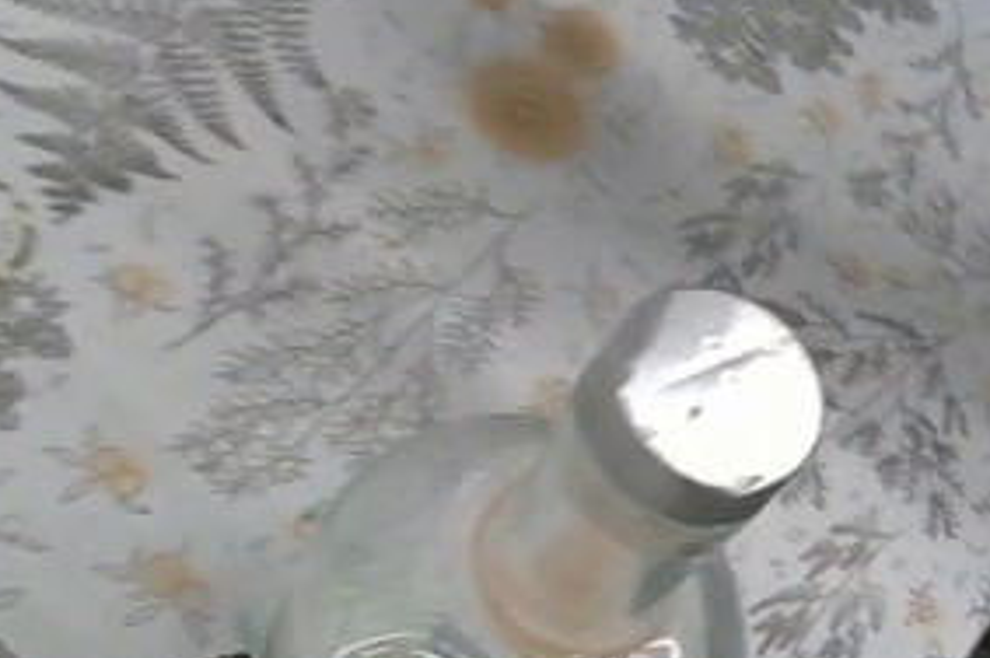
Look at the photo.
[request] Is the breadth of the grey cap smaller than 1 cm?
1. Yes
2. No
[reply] 2
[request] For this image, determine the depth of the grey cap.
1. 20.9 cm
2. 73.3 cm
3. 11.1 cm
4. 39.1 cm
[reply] 1
